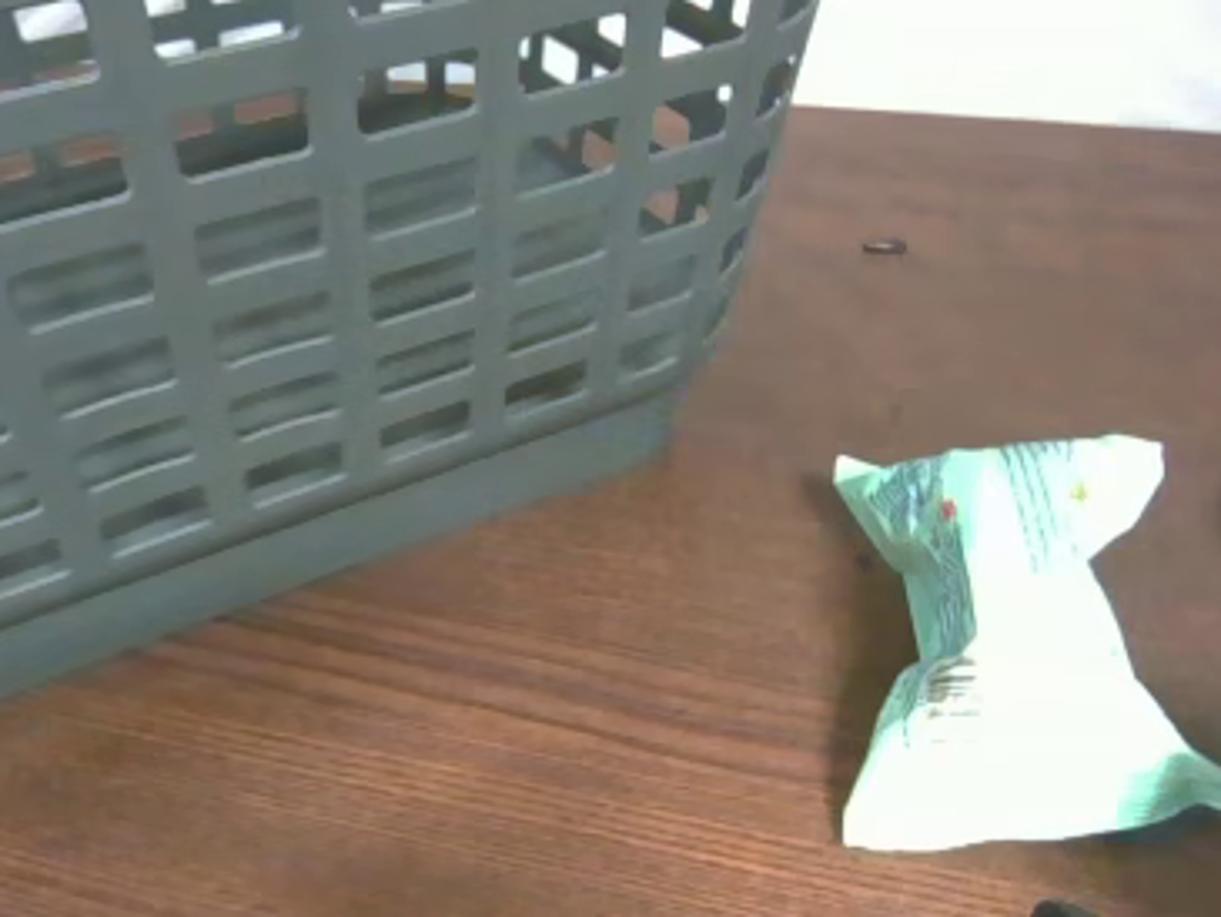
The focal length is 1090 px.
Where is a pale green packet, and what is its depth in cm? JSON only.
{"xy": [1011, 650], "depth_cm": 23.8}
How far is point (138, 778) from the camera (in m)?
0.274
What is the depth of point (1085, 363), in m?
0.385
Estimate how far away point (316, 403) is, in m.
0.268
